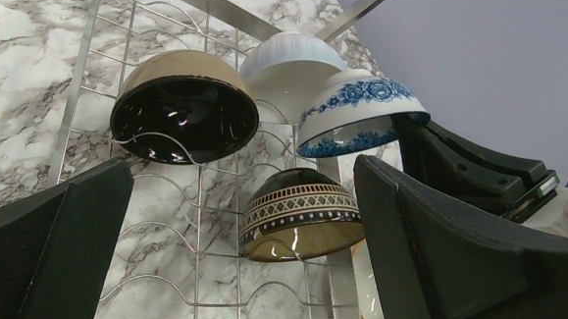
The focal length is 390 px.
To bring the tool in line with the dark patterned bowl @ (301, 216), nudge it right.
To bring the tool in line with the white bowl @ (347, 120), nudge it right.
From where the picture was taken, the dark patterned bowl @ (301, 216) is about 0.286m away.
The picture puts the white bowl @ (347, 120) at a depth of 0.293m.
